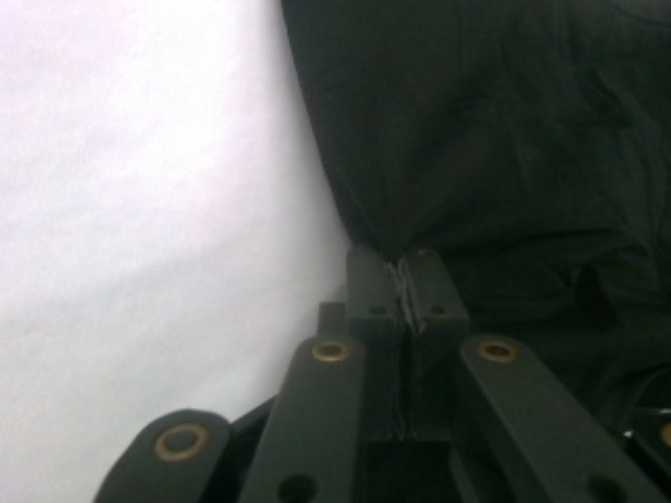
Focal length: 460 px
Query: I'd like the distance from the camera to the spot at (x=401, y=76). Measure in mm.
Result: 152 mm.
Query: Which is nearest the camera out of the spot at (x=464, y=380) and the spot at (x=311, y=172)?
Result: The spot at (x=464, y=380).
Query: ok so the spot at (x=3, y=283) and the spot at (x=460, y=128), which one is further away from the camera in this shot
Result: The spot at (x=460, y=128).
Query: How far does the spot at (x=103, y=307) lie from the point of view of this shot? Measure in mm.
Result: 98 mm.
